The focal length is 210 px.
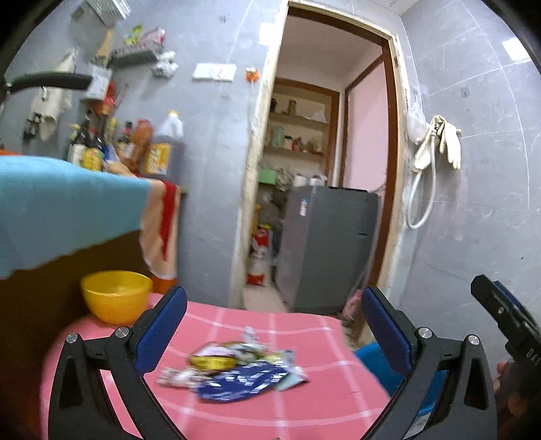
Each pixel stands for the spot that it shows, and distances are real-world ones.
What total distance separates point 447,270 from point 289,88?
2.167 metres

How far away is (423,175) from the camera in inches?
32.00

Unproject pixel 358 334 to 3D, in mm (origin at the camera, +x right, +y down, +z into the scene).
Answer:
(492, 600, 995)

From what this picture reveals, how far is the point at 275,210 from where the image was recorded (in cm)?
177.1

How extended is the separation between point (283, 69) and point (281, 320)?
2363 mm

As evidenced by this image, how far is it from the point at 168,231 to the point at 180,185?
230 millimetres

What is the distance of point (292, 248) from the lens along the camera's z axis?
54.61 inches

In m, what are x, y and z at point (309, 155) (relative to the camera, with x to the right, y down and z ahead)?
(0.400, -0.769, 2.088)

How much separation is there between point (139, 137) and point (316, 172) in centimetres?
186.6

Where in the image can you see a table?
(304, 406)

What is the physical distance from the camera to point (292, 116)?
1899mm

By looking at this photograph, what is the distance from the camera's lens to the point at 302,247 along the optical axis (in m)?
1.224

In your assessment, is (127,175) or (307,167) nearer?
(127,175)

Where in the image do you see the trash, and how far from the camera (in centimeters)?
[233,372], 21.5 centimeters

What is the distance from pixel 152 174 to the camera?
21.25 inches

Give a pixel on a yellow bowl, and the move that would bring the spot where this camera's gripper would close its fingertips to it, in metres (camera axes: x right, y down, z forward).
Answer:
(116,296), offset (-0.228, 0.065, 0.098)

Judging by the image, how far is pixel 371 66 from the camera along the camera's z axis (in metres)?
1.234

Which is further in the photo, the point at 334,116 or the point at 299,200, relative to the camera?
the point at 334,116

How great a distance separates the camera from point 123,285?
330 millimetres

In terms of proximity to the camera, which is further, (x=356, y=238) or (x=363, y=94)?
(x=363, y=94)
